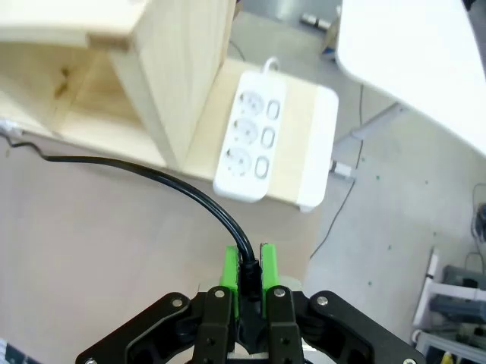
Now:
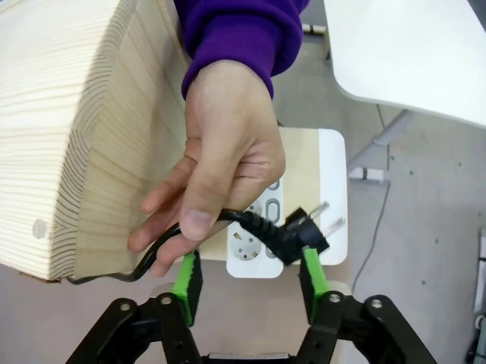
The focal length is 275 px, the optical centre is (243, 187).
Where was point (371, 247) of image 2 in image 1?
[326, 237]
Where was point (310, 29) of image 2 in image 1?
[316, 23]
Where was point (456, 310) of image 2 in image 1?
[396, 318]
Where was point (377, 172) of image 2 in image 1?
[345, 168]
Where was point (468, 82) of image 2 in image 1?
[455, 96]
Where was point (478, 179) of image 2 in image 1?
[441, 201]
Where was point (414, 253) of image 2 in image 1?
[365, 253]
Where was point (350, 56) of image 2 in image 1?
[355, 41]
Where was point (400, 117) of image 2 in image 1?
[384, 113]
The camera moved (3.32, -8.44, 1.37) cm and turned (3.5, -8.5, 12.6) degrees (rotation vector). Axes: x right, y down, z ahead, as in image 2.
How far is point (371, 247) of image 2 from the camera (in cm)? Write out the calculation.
In image 1: (326, 237)
Lens distortion: too large to triangulate
Depth by eye ≈ 124.3 cm
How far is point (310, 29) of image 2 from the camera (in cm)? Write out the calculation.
In image 1: (316, 23)
Lens distortion: too large to triangulate
Depth by eye ≈ 154.3 cm
